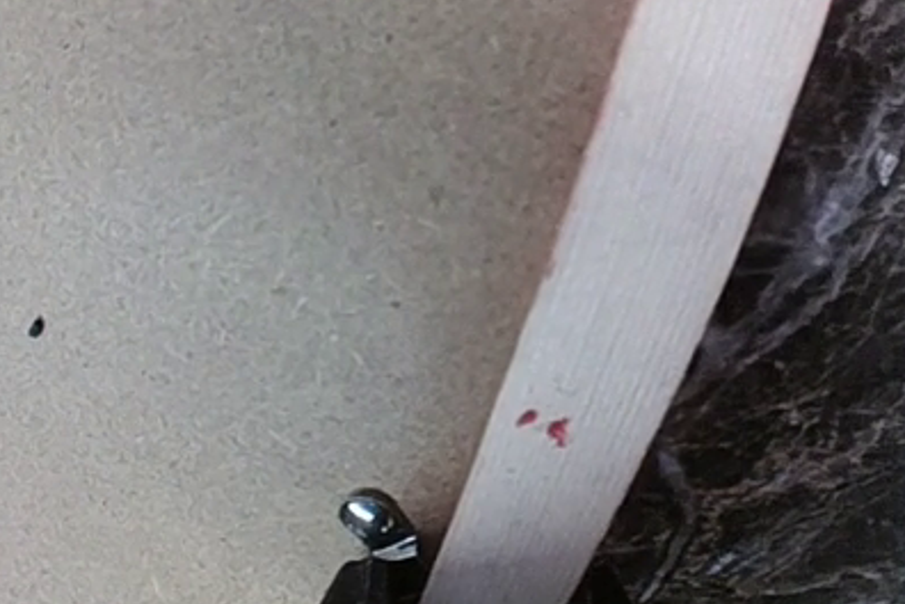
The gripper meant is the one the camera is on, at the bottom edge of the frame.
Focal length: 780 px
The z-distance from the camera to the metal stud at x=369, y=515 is 9.5 cm.
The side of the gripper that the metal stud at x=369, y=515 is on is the left.
